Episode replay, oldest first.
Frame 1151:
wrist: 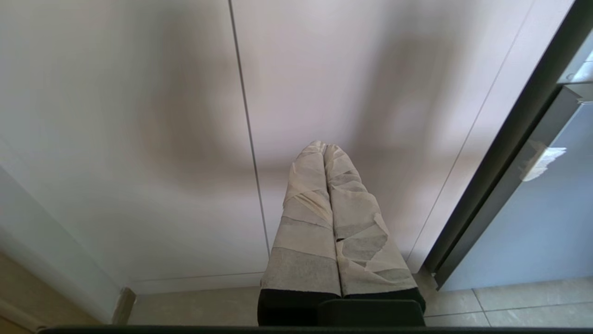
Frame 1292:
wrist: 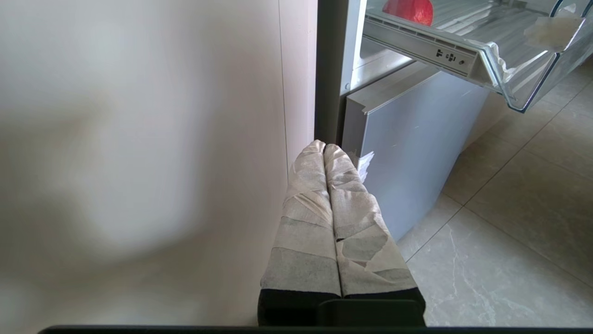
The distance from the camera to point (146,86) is 32.0 centimeters.
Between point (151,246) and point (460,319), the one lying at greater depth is point (460,319).
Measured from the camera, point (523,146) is 165.5 centimeters away.
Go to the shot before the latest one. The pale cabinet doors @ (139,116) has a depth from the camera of 53.2 centimeters.
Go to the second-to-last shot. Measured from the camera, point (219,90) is 51.3 centimeters away.
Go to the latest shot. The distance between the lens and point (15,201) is 29.9 centimeters.
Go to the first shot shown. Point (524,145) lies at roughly 63.8 centimeters from the camera.
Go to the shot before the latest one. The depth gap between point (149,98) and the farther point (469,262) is 40.5 centimeters.
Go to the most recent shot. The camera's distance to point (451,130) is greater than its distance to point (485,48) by 47.0 centimeters.
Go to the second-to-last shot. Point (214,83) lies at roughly 50.3 centimeters from the camera.
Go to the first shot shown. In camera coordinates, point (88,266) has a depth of 81.5 centimeters.
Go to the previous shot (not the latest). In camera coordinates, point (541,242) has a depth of 85.7 centimeters.
